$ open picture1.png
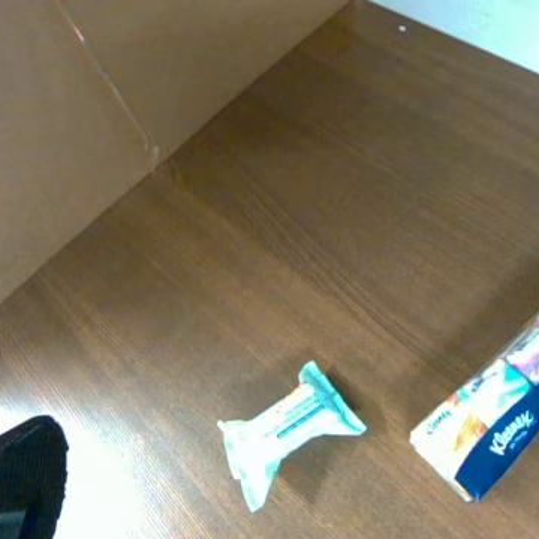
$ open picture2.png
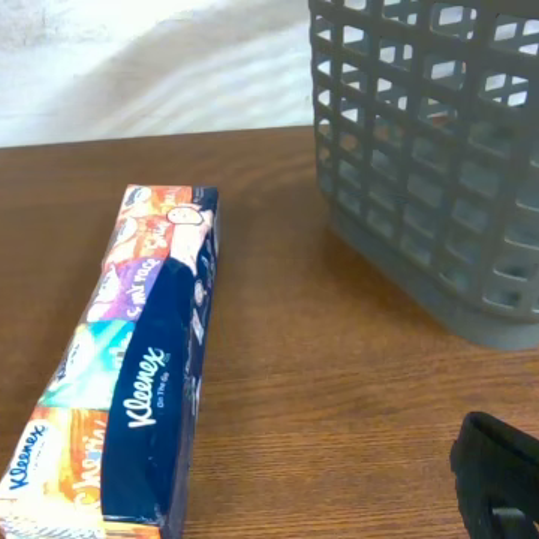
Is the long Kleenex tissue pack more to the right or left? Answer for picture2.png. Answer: Left
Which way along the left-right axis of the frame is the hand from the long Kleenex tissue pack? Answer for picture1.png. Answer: Left
